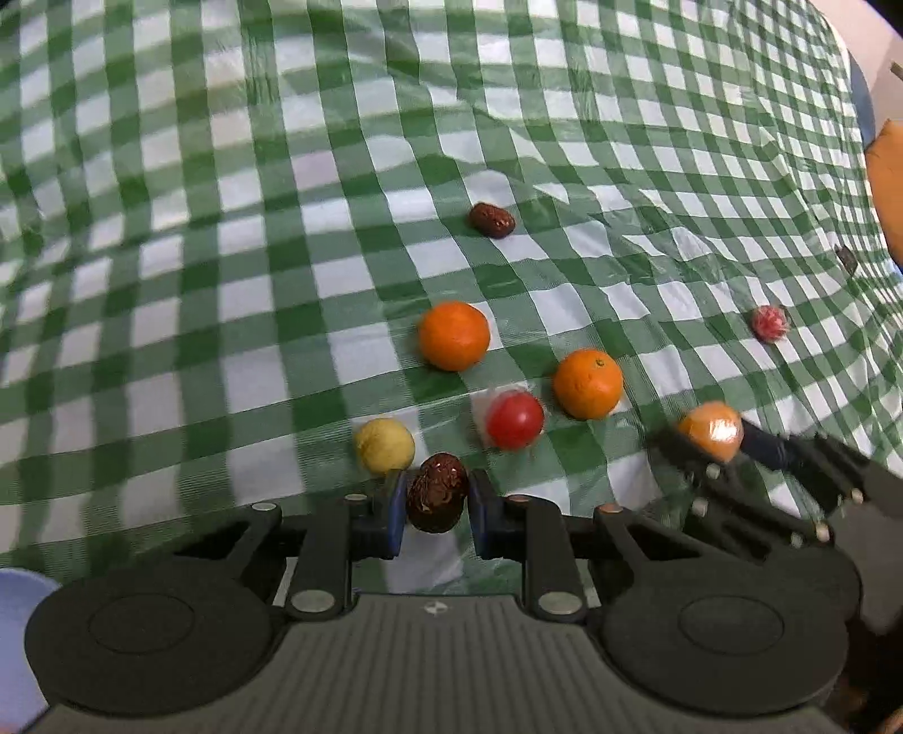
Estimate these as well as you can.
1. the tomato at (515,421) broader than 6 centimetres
no
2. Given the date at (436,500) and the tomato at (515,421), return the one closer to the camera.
the date
